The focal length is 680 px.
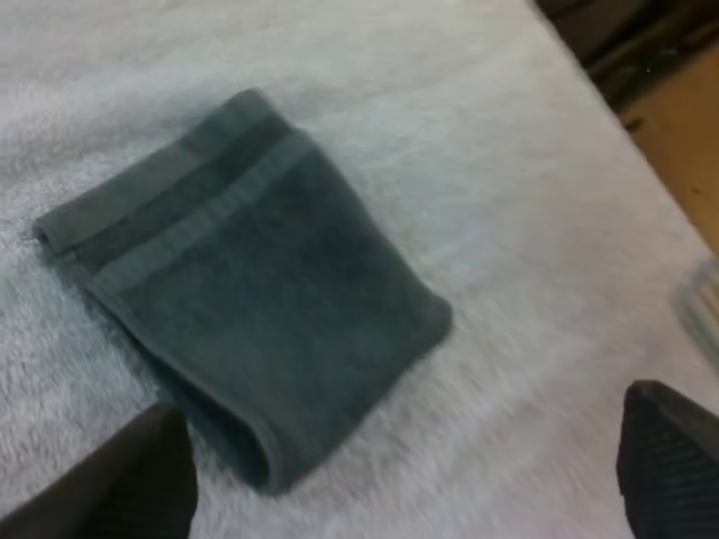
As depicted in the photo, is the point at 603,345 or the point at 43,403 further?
the point at 603,345

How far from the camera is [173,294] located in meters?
0.30

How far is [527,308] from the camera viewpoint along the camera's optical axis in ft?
1.31

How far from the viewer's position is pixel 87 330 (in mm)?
276

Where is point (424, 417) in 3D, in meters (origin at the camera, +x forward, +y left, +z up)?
(0.339, -0.025, -0.067)

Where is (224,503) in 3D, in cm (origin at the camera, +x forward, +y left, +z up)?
(27.7, 6.0, -9.0)

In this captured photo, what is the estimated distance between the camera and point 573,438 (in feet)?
1.25

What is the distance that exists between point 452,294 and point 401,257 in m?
0.04

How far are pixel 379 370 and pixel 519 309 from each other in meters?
0.11

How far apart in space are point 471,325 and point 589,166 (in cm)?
17.4

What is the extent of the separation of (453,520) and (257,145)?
0.679 ft

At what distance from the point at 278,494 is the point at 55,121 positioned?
188 mm

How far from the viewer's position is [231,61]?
361mm

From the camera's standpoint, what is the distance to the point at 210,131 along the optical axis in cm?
33.6

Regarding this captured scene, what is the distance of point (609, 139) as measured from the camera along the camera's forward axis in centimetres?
50.0

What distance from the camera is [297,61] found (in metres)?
0.38

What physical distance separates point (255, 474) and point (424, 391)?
9.7cm

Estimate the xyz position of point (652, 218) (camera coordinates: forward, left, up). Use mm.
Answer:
(489, -198, 44)

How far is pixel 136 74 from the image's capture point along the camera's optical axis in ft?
1.08

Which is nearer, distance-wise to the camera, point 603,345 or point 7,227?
point 7,227
